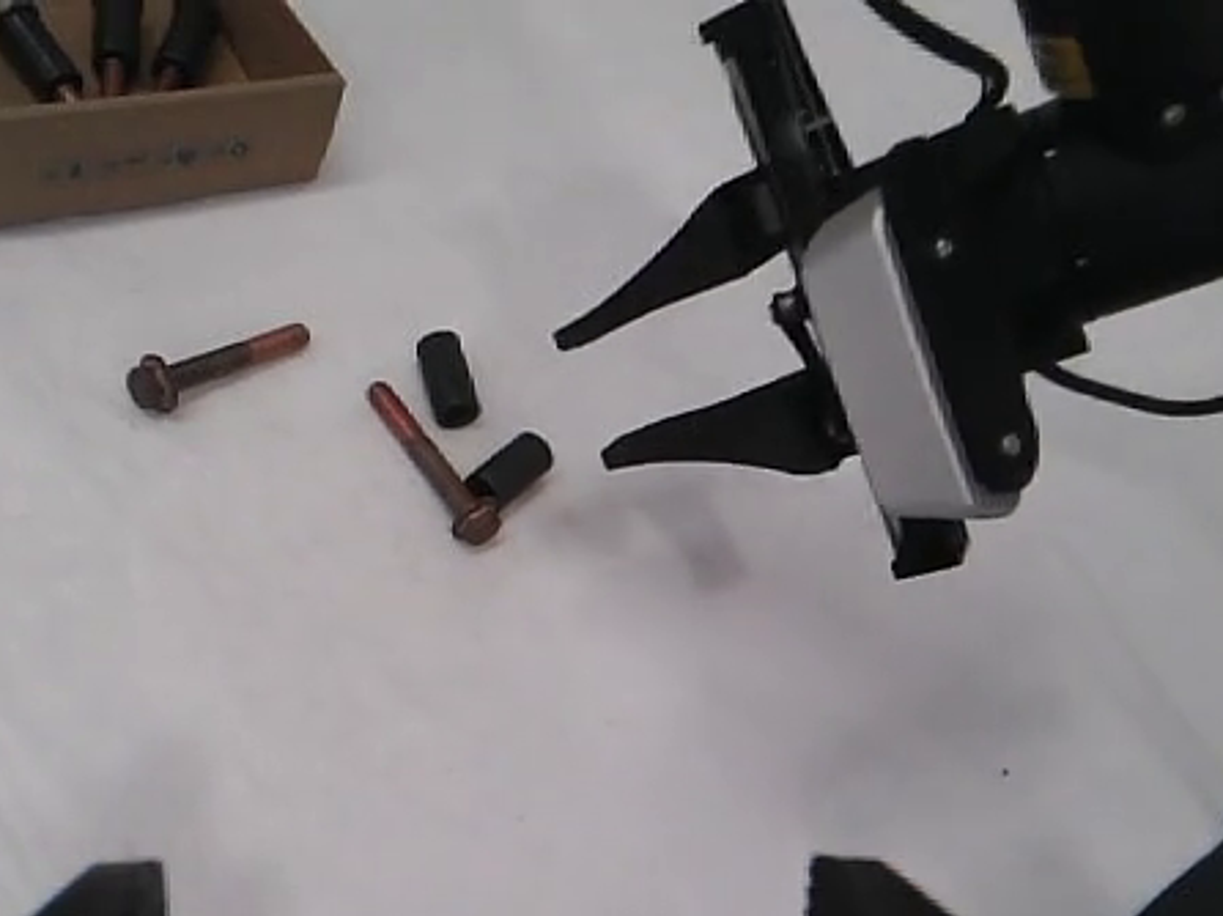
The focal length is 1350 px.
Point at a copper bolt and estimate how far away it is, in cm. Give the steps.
Pixel: (473, 514)
Edge pixels: (370, 402), (493, 539)
Apparent size = √((493 − 370)² + (539 − 402)²) = 184 px
Actual size ≈ 7.2 cm
Distance = focal length × actual size / apparent size = 1350 × 7.2 / 184 = 52.8 cm
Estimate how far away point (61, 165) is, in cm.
48.5
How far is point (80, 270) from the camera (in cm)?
50.2
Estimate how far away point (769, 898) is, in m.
0.468
